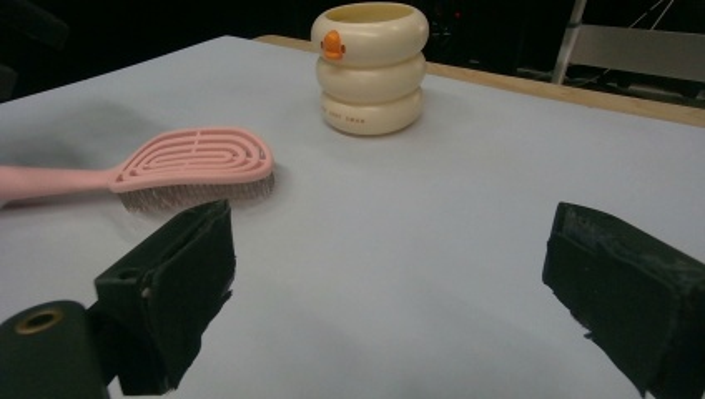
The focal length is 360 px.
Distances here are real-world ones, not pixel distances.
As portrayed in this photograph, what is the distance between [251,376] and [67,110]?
0.441 meters

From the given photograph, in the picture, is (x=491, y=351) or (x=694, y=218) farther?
(x=694, y=218)

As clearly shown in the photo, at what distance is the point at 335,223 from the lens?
249 mm

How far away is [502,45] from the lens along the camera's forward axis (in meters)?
1.678

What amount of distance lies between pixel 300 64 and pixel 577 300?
1.646 ft

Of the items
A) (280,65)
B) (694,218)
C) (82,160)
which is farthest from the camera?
(280,65)

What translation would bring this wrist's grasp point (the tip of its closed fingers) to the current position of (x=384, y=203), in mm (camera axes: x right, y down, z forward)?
(15, -3, 150)

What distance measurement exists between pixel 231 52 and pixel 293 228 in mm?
449

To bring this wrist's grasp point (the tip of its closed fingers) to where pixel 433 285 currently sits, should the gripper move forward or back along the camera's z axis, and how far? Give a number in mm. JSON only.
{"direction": "forward", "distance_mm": 91}

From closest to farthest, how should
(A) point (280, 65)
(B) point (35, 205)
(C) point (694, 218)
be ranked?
(C) point (694, 218) < (B) point (35, 205) < (A) point (280, 65)

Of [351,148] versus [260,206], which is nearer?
[260,206]

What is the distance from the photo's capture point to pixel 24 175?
0.263m

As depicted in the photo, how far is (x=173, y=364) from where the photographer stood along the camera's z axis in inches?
2.57

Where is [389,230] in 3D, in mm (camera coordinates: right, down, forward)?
(25, 21, 241)

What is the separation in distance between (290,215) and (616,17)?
1771 mm

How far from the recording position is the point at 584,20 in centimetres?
143.6

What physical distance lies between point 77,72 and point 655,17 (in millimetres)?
2000

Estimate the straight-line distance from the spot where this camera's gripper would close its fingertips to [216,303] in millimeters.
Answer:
53

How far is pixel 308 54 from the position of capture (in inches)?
21.70

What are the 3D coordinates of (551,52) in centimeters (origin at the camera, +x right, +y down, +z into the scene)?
(89.8, -66.0, 161.6)

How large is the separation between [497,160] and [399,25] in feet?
0.440

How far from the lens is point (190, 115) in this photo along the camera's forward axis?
401 mm

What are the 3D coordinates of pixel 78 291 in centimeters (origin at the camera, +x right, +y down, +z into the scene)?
(-16.3, 5.6, 21.4)

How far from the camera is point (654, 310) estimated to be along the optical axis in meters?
0.062

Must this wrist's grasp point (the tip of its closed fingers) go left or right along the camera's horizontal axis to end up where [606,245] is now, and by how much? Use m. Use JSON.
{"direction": "right", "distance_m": 0.042}

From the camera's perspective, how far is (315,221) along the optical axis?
0.251 metres

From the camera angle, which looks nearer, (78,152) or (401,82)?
(401,82)
